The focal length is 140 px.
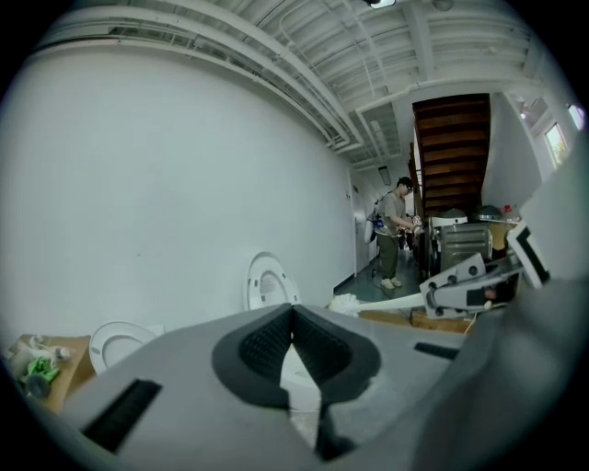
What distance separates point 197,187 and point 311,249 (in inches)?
45.76

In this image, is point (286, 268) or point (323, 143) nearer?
point (286, 268)

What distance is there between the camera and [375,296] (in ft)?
5.23

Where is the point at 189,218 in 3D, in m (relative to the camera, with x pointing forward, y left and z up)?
(0.655, 0.572, 0.092)

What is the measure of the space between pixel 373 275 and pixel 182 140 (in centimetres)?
314.3

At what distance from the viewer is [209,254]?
72.9cm

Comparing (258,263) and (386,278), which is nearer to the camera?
(258,263)

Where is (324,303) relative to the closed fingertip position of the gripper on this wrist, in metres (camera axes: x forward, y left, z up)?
(1.507, -0.374, -0.798)

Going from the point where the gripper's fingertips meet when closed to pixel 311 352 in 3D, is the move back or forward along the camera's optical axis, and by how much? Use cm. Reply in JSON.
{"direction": "back", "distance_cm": 3.1}

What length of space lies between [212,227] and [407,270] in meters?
3.39

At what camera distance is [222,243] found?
2.590 ft

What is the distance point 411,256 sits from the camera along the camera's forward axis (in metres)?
3.26

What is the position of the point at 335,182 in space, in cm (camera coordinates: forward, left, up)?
(207.3, -65.8, 83.3)

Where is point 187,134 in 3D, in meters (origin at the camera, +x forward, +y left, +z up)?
(0.618, 0.654, 0.619)

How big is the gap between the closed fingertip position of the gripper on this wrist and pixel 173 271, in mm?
795

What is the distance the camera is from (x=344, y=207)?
226.6 centimetres

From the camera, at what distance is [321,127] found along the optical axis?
5.115 feet

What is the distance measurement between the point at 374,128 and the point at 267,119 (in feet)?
5.22

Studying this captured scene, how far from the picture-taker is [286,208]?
122.4 cm

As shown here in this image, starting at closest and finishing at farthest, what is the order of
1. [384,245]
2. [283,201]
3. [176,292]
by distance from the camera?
[176,292] < [283,201] < [384,245]

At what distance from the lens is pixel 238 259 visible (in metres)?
0.86

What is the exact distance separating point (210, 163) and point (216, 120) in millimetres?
373

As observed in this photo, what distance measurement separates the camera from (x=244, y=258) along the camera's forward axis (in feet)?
2.93

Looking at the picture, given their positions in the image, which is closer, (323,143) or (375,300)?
(375,300)

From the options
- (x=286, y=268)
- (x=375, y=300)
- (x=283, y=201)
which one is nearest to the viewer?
(x=286, y=268)

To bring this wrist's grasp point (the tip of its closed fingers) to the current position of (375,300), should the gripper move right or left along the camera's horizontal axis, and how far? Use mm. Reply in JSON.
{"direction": "right", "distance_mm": 1015}

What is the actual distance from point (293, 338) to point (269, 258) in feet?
2.96
